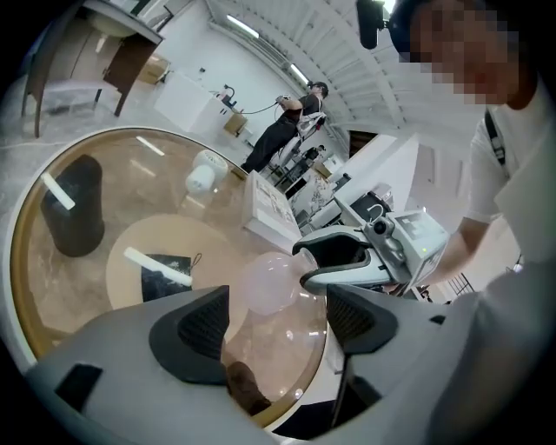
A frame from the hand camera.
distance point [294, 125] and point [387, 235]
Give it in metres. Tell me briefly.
About 1.65 m.

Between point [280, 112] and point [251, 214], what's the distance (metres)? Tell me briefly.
roughly 5.17 m

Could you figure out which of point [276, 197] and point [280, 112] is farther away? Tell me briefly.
It's point [280, 112].

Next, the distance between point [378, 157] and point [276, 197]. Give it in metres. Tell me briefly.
It comes to 2.30 m.

